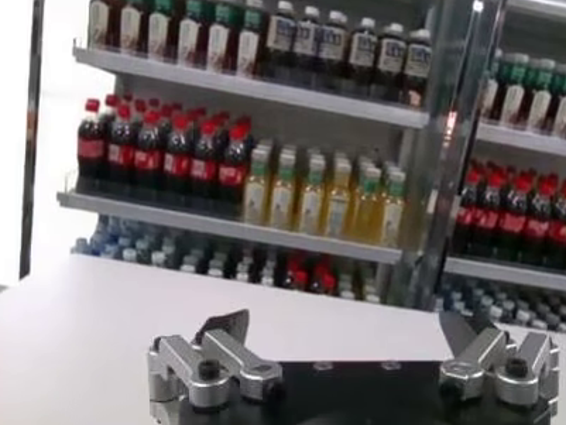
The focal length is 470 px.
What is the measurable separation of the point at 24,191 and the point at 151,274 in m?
0.648

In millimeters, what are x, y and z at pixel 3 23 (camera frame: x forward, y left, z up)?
(1741, 1004, 682)

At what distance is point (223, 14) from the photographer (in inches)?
45.57

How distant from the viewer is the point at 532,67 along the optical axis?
116.9cm

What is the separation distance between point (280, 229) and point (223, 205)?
16.0cm

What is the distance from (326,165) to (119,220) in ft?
2.230

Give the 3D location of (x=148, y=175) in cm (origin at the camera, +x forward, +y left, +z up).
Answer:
(121.0, 33.7, 9.3)

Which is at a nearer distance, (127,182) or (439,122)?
(439,122)

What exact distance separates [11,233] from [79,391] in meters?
1.785

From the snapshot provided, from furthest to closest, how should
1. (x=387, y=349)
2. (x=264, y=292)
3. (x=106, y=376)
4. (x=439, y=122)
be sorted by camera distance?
(x=439, y=122), (x=264, y=292), (x=387, y=349), (x=106, y=376)

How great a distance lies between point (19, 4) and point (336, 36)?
1.249 metres

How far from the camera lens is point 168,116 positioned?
4.243 feet

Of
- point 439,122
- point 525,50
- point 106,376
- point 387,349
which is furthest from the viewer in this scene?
point 525,50

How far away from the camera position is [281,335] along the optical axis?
0.553 metres

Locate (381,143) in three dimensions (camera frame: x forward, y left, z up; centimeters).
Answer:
(151.3, -32.8, 22.7)

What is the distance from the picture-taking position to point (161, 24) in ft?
3.812

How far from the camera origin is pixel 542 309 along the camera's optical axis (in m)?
1.355

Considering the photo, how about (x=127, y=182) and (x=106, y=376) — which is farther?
(x=127, y=182)

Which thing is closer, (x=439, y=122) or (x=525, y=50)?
(x=439, y=122)

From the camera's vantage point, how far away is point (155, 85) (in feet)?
4.867

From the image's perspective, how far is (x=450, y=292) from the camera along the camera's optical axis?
139.5cm

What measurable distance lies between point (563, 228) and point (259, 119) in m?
0.947

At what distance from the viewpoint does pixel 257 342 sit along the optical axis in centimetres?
53.2
